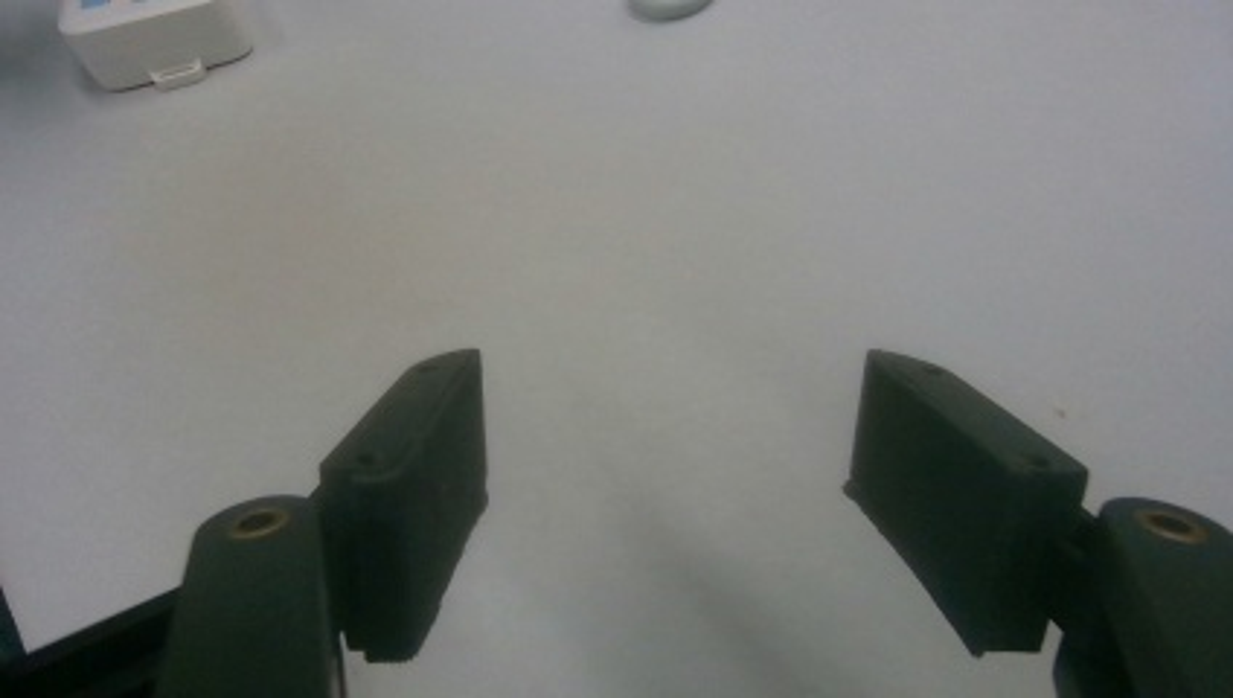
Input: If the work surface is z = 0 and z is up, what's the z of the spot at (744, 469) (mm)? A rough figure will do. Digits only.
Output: 0
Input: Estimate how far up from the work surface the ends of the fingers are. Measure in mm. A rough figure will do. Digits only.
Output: 60
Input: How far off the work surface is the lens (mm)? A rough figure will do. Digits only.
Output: 155
